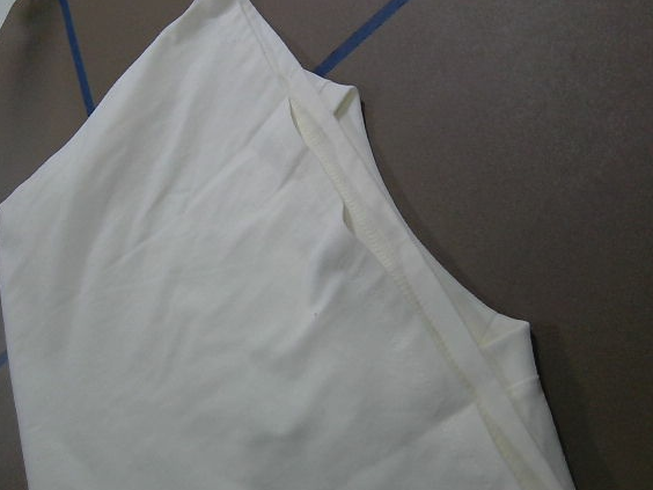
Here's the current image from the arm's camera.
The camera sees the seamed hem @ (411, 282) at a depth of 26.2 centimetres.
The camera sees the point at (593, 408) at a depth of 20.9 centimetres.
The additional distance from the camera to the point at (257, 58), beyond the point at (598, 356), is 15.6 centimetres.
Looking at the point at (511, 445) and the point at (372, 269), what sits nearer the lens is the point at (511, 445).
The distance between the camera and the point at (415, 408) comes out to 24.6 centimetres.
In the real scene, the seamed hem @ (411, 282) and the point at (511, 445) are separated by 8.4 centimetres, point to point.
